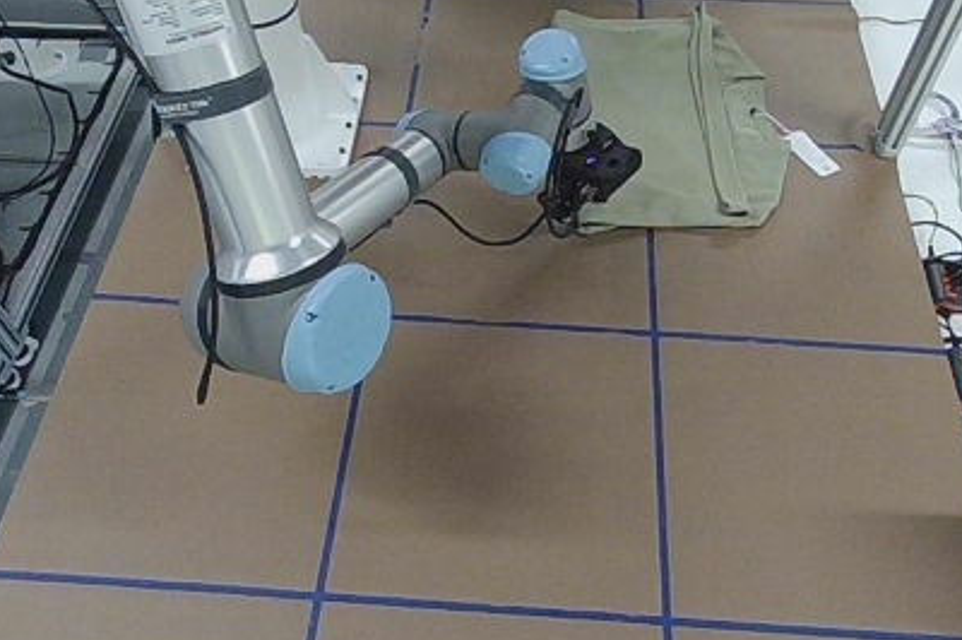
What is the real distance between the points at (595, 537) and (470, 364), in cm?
29.2
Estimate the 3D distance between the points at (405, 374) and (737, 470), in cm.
44.8
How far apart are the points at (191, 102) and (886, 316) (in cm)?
98.8
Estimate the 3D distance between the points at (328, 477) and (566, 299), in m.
0.42
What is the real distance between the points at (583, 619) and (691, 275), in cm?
54.1
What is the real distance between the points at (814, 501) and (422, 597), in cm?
49.2
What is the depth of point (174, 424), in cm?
115.1
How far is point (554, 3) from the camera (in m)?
1.69
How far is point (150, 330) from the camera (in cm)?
123.4
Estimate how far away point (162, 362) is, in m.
1.20
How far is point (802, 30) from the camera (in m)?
1.63
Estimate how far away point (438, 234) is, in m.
1.34
